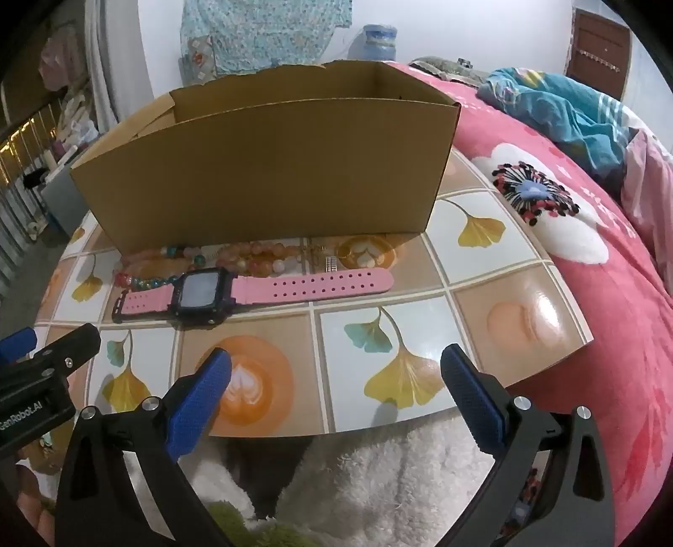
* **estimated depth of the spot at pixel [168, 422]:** 5.7 cm
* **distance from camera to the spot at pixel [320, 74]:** 25.5 cm
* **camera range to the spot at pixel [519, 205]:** 23.5 cm
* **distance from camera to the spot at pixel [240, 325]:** 16.4 cm
